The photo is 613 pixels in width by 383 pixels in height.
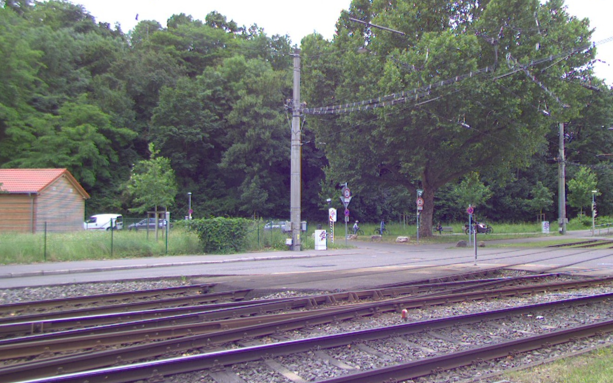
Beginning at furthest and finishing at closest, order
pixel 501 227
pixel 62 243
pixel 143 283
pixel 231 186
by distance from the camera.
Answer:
pixel 231 186 > pixel 501 227 > pixel 62 243 > pixel 143 283

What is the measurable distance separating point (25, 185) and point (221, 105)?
27.7m

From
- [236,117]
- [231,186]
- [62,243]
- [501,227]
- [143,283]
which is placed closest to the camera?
[143,283]

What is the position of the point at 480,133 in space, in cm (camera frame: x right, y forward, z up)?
(1343, 3486, 432)

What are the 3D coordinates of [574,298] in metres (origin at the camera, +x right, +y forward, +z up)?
(5.32, 8.81, -2.04)

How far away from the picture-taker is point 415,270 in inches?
517

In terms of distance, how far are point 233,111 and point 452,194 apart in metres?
29.5

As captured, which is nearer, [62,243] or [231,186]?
[62,243]

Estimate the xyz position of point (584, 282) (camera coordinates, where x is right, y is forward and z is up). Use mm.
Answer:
(7461, 11888, -2342)

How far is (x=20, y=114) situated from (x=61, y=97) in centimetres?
541

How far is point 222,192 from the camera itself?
183 feet

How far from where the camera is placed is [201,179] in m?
55.1

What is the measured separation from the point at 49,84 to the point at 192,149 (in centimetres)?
2104

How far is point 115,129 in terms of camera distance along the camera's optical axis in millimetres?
53319

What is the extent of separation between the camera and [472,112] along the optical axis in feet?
93.6

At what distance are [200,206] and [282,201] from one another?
31.7 feet

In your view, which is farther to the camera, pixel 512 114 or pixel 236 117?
pixel 236 117

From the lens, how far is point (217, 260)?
1925 centimetres

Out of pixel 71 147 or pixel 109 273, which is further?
pixel 71 147

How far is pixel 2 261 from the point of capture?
1819 centimetres

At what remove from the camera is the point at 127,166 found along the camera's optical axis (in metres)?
55.1

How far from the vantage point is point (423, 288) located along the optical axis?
10899 millimetres

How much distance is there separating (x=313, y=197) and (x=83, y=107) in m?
27.1
